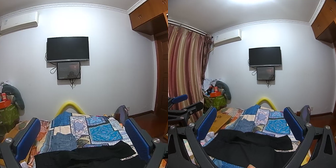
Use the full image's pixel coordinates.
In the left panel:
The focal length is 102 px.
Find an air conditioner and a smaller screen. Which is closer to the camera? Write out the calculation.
Air conditioner: pixel (19, 23), depth ≈ 130.7 cm
Smaller screen: pixel (68, 71), depth ≈ 166.9 cm
Comparison: 130.7 < 166.9
Closer to the camera: air conditioner
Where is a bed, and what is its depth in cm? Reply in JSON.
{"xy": [104, 132], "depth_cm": 83.6}
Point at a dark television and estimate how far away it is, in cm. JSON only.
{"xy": [68, 49], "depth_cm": 160.8}
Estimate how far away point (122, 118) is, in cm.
178.1
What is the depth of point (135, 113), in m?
2.140
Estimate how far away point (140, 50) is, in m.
1.906
